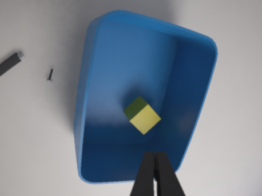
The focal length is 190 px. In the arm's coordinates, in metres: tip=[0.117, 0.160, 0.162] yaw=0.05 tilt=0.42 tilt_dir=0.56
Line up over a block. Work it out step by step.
Block: at (141, 115)
Where the gripper would land: (111, 92)
Error right in the picture ≈ 0.034 m
Error up in the picture ≈ -0.024 m
Picture right, in the arm's axes = (cos(yaw), sin(yaw)) = (cos(0.05), sin(0.05)) = (0.999, 0.050)
Picture up, in the arm's axes = (-sin(yaw), cos(yaw)) = (-0.050, 0.999)
Move = error right × picture right + error up × picture up = 0.034 × (0.999, 0.050) + (-0.024) × (-0.050, 0.999) = (0.035, -0.022) m
New position = tip + move = (0.117, 0.160) + (0.035, -0.022) = (0.152, 0.138) m
Length of the move = √(0.035² + (-0.022)²) = 0.041 m
Already lined up (within 0.02 m)? 0.041 ≥ 0.02, so no
